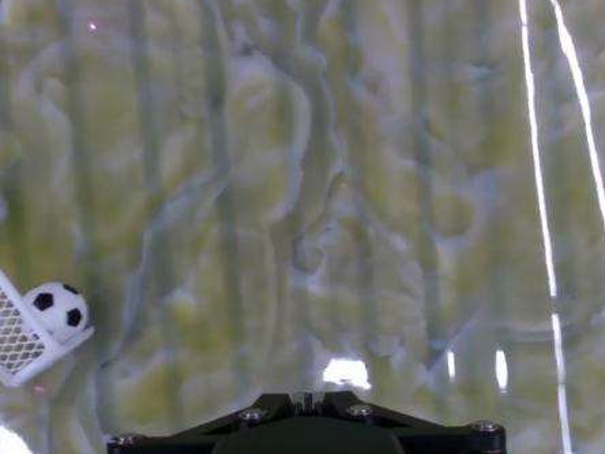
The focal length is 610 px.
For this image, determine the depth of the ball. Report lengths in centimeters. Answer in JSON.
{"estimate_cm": 33.1}

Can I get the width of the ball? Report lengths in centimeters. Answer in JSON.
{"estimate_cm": 2.6}

